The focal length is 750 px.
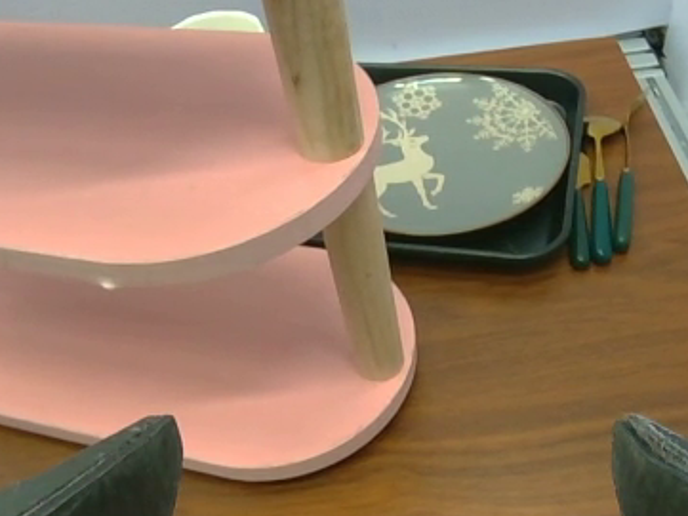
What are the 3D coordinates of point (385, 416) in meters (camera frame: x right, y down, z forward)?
(0.025, 0.093, 0.435)

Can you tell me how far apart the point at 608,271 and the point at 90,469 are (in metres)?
0.467

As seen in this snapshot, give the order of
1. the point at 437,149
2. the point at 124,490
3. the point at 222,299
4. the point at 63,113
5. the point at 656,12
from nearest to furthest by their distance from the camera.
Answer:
the point at 124,490 → the point at 63,113 → the point at 222,299 → the point at 437,149 → the point at 656,12

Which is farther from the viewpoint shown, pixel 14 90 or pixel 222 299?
pixel 222 299

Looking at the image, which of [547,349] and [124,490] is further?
[547,349]

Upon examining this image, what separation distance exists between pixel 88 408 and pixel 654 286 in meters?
0.381

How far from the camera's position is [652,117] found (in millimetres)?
636

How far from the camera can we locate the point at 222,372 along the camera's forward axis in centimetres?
47.2

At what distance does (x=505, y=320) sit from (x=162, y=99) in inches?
10.20

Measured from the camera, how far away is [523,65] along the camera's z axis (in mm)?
728

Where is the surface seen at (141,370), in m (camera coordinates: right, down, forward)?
(-0.129, 0.073, 0.485)

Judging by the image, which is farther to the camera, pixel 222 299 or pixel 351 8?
pixel 351 8

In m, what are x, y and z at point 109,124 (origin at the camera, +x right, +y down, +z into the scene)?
(-0.113, -0.064, 0.381)

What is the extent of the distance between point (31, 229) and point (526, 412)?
29.1cm

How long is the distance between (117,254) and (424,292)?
0.267 metres

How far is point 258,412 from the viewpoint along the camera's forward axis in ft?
1.461

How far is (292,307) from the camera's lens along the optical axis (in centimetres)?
50.1

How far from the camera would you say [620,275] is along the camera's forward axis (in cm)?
51.5

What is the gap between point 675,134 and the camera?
65.4 cm

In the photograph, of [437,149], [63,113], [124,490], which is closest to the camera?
[124,490]

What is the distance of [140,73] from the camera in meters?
0.410

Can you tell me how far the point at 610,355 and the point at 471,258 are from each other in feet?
0.384

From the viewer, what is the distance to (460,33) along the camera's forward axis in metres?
0.767
